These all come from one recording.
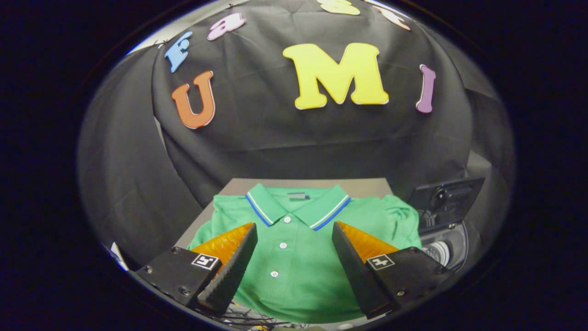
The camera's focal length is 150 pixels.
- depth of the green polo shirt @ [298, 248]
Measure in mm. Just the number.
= 156
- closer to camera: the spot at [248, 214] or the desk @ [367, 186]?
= spot at [248, 214]
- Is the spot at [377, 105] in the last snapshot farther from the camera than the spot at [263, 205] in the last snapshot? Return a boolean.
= true
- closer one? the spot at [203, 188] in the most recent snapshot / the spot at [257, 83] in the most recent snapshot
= spot at [257, 83] in the most recent snapshot
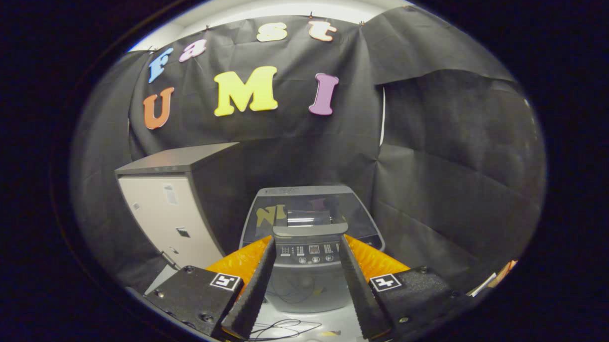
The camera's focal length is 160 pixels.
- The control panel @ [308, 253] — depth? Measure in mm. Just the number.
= 337
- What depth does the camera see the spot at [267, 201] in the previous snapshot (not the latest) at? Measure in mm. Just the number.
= 233
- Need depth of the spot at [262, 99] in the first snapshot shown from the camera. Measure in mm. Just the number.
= 501
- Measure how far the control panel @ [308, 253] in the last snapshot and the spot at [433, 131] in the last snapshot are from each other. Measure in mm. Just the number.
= 716
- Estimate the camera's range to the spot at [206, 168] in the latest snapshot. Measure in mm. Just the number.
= 341
